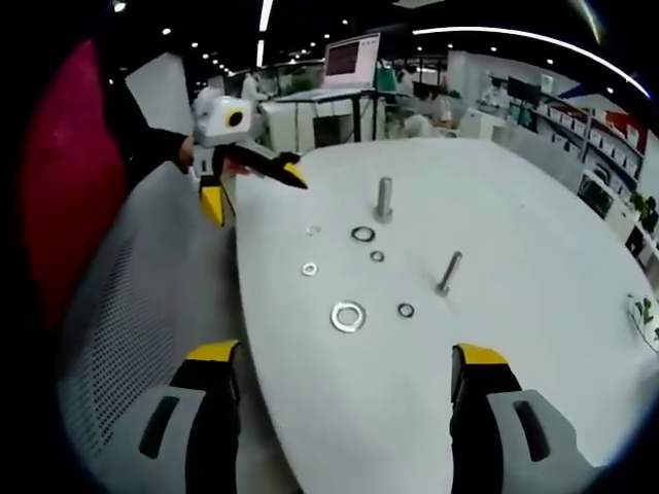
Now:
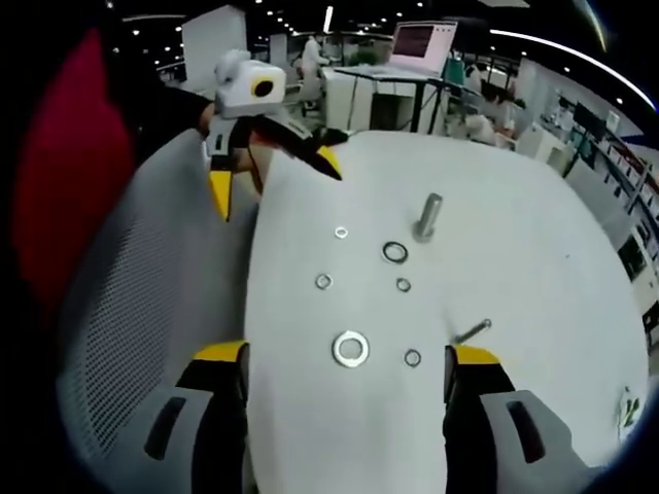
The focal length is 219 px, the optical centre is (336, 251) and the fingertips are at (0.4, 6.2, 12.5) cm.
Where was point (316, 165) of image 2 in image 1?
[284, 179]
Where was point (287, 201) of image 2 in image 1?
[261, 215]
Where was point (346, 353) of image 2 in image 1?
[344, 320]
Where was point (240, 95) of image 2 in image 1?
[217, 126]
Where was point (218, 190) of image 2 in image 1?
[212, 202]
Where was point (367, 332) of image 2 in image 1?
[359, 300]
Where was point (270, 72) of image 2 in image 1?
[239, 104]
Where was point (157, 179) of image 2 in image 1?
[148, 201]
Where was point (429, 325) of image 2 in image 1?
[411, 281]
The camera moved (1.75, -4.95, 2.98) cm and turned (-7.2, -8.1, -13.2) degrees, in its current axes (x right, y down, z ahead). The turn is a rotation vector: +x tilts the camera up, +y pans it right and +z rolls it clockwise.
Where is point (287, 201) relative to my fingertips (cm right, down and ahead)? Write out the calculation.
In image 1: (261, 215)
Lens distortion: small
Without the rotation = (261, 215) rotated by (7.2, 8.1, 13.2) degrees = (305, 175)
Disparity in y = 175 − 201 = -26 px
Pixels from centre = 175 − 251 = -76 px
Depth = (focal length × move down − pixels from centre × move ahead) / disparity = (219 × (-4.95) − (-76) × 2.98) / (-26) = (-1084.05 − (-226.48)) / (-26) = -857.57 / (-26) = 33.0 cm
Right of the camera ≈ -7.6 cm
Down from the camera ≈ -7.9 cm
Offset = (right, down, depth) − fingertips = (-7.6, -7.9, 33.0) − (0.4, 6.2, 12.5) = (-8.0, -14.1, 20.5) cm
If I closed now, would that point be between the fingertips? no
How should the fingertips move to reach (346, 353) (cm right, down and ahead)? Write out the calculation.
In image 1: (344, 320)
Lens distortion: too large to triangulate
Depth ≈ 19.1 cm
Right of the camera ≈ 0.9 cm
Down from the camera ≈ 9.7 cm
Offset = (right, down, depth) − fingertips = (0.9, 9.7, 19.1) − (0.4, 6.2, 12.5) = (0.5, 3.5, 6.6) cm
If I closed now, would that point be between the fingertips? no
